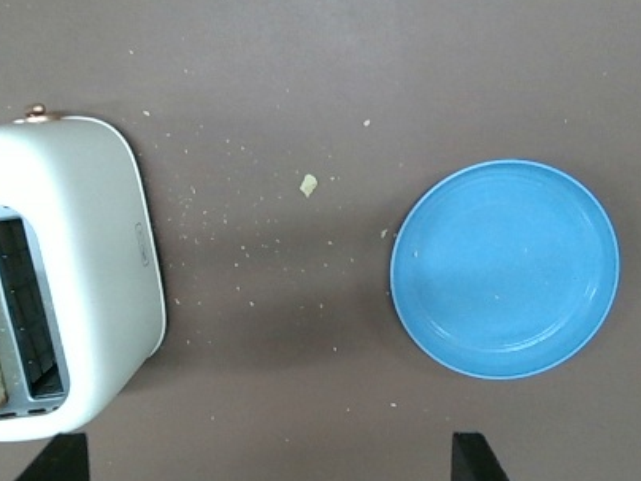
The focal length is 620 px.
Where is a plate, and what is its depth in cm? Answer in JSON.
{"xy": [505, 257], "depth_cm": 55.1}
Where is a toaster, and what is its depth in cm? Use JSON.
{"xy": [40, 194], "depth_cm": 40.2}
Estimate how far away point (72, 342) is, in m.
0.42
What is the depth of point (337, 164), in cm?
54.9
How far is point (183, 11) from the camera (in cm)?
53.1
